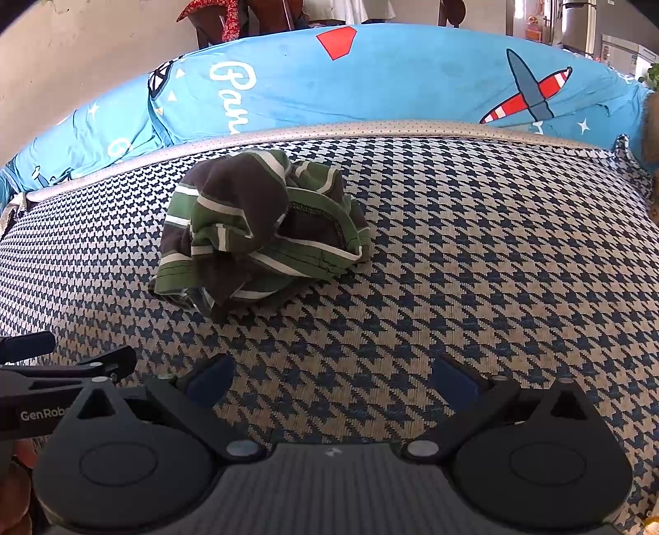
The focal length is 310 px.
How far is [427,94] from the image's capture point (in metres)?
0.376

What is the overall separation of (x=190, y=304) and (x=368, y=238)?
0.543 ft

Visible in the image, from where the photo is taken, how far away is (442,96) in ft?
1.227

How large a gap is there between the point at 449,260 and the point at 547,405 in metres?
0.198

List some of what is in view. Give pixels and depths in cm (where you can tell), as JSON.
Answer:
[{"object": "red cloth", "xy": [231, 19]}, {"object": "garment", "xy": [259, 230], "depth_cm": 18.8}]

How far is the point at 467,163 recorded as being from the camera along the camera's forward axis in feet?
1.089

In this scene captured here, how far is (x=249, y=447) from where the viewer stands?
57 millimetres

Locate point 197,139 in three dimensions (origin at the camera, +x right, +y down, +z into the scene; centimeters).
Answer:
(-23.9, -25.9, 46.3)

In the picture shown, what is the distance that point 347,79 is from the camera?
1.255ft

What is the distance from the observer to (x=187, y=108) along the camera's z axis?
42.8cm

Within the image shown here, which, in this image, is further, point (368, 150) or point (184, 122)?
point (184, 122)

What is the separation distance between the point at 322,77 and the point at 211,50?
215 mm

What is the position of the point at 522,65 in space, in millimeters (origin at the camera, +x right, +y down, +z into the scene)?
(295, -341, 312)

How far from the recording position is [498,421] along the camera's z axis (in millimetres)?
67

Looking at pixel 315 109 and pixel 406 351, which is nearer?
pixel 406 351

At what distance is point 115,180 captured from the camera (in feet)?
1.527

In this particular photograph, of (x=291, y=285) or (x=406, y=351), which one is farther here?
(x=291, y=285)

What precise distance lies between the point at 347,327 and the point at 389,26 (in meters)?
0.441
